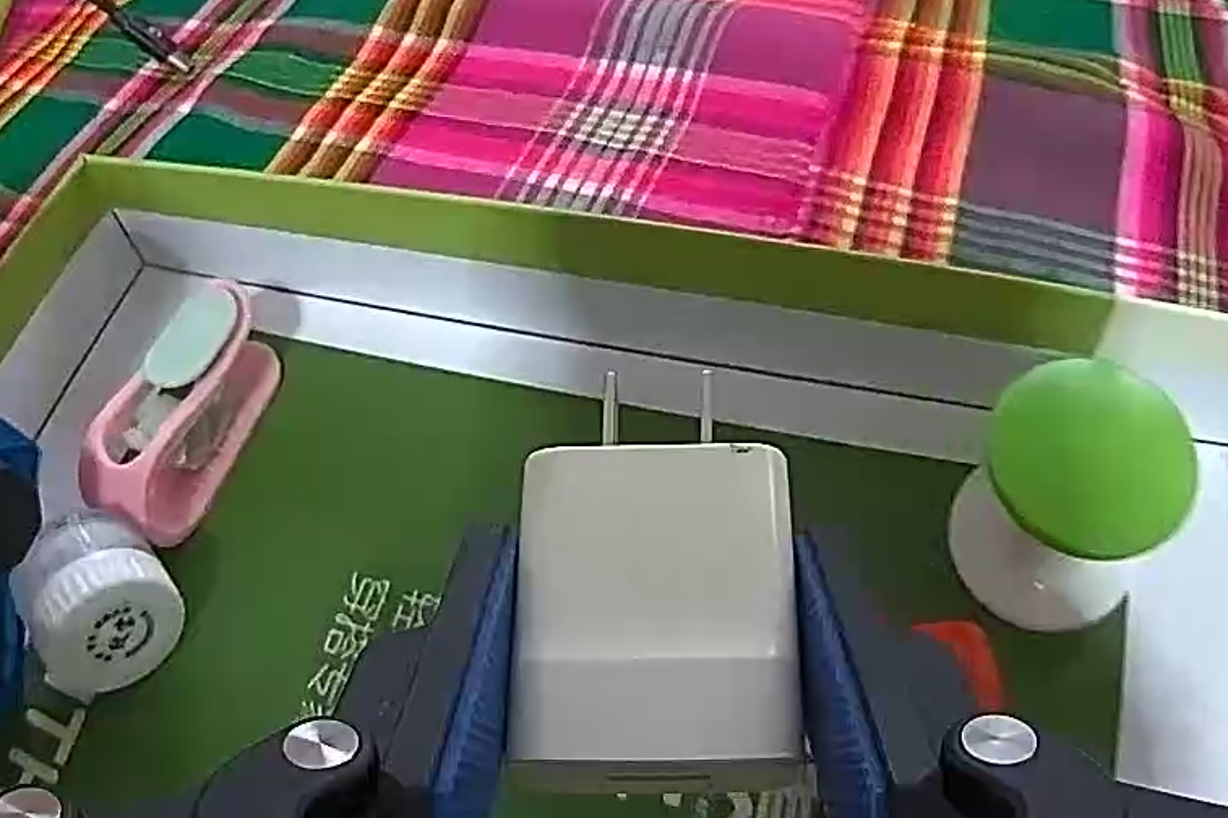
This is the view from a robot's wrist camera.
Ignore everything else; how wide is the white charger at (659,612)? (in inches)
Roughly 1.2 inches.

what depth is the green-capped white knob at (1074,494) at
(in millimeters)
128 millimeters or so.

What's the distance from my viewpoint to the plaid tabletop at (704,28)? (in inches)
The depth is 9.6 inches.

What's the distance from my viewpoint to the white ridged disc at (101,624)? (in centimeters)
Roughly 13.5 centimeters from the viewpoint.

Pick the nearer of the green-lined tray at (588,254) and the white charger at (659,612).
Going with the white charger.

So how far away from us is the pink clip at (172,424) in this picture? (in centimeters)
It's roughly 15.8 centimeters from the lens.

